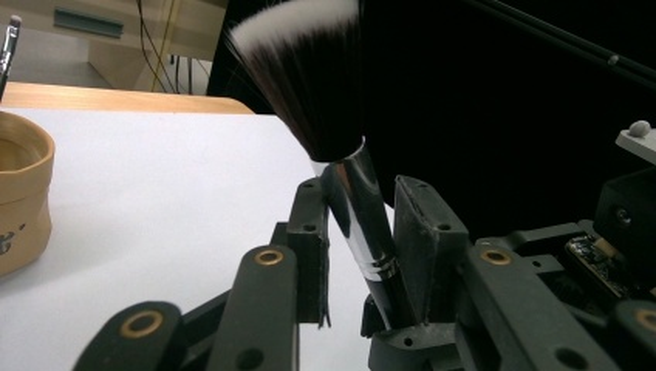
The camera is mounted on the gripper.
spatial distance the silver ferrule @ 356,217 to the makeup brush @ 310,79 - 3.9 centimetres
depth at the makeup brush @ 310,79 - 5.8 centimetres
the point at 319,252 range from camera - 7.4 centimetres
proximity winner the point at 33,138 vs the point at 463,314 - the point at 463,314
the silver ferrule @ 356,217-the point at 265,167 closer to camera - the silver ferrule @ 356,217
the point at 138,82 camera distance - 156.9 centimetres
